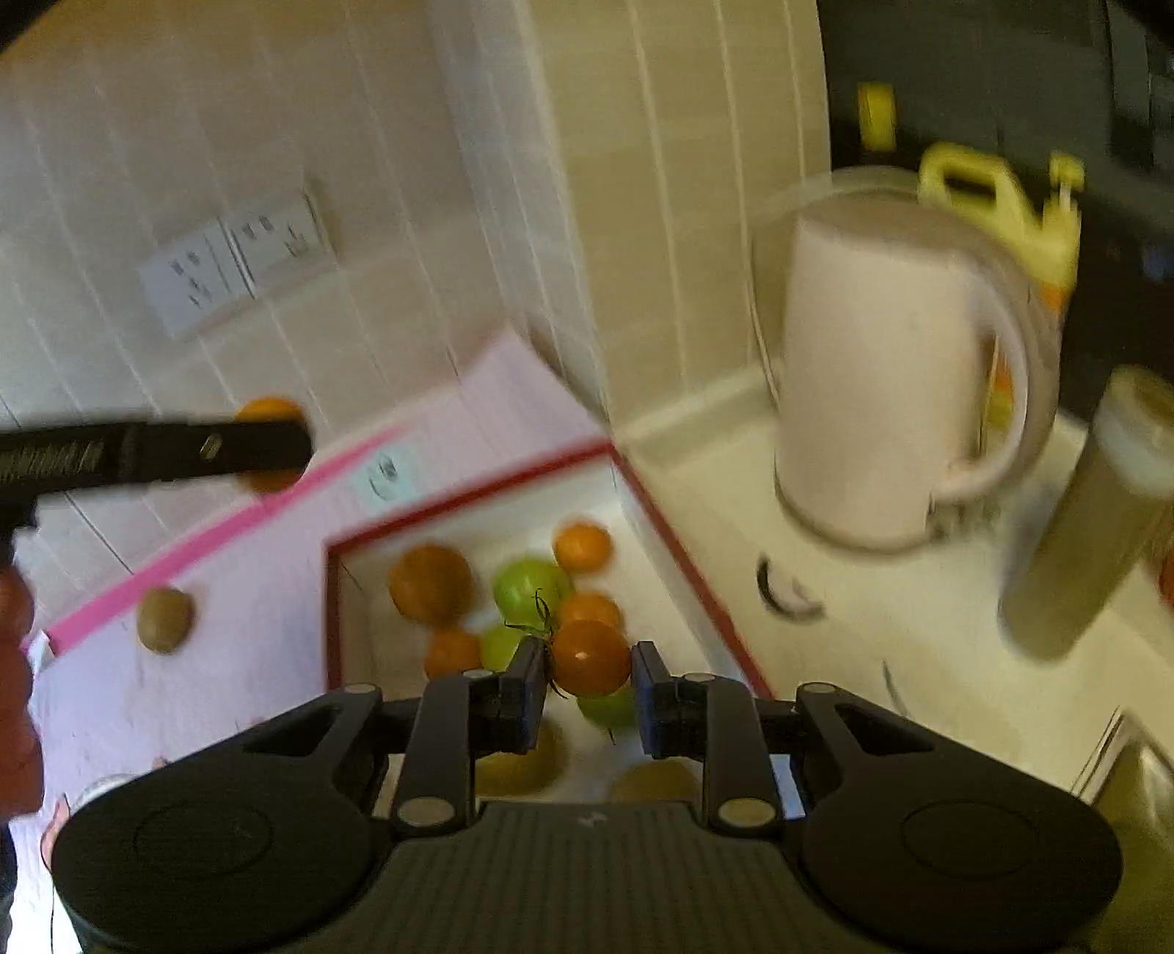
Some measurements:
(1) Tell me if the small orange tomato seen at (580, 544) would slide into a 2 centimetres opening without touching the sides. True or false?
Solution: False
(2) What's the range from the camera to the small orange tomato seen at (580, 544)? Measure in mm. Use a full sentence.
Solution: Seen from the camera, the small orange tomato seen at (580, 544) lies at a depth of 372 millimetres.
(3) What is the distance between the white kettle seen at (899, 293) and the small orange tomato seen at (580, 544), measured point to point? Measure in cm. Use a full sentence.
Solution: The actual distance between the white kettle seen at (899, 293) and the small orange tomato seen at (580, 544) is close to 25.8 centimetres.
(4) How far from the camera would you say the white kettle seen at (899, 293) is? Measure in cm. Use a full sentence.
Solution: Relative to the camera, the white kettle seen at (899, 293) sits at a depth of 24.6 centimetres.
